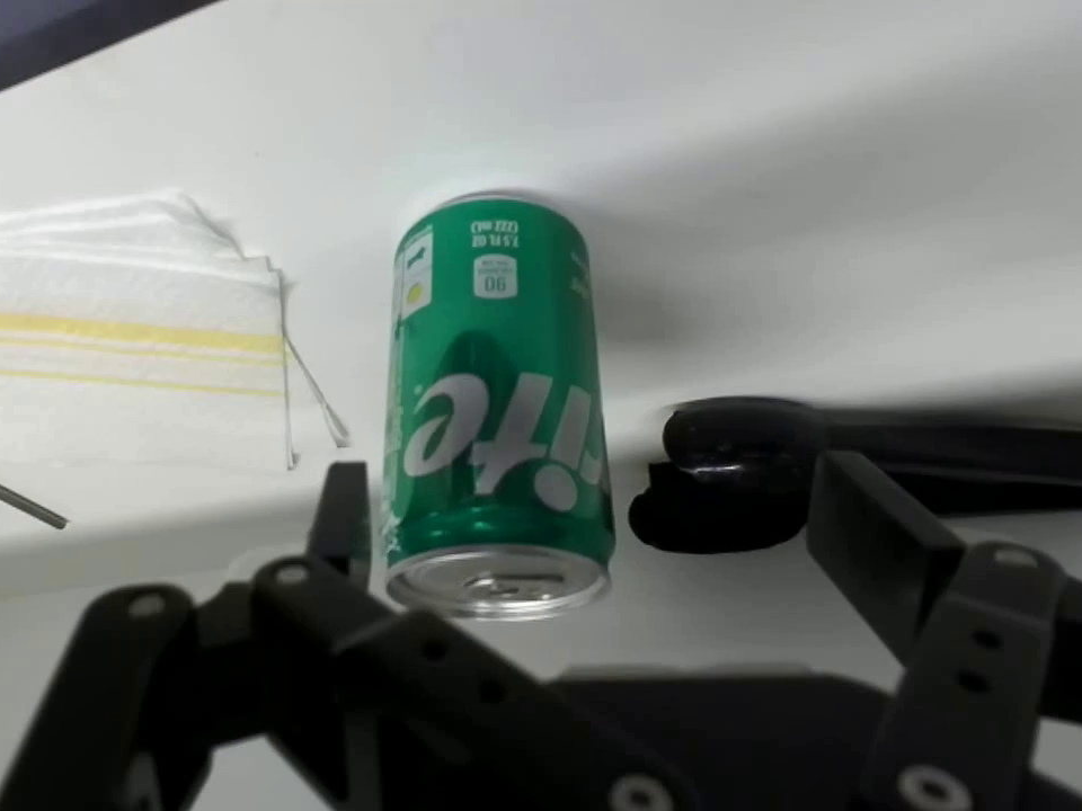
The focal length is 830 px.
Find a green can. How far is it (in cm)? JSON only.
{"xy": [495, 493], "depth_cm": 18.3}
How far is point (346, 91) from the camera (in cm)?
19.7
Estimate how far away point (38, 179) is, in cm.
22.3
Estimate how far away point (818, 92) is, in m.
0.20
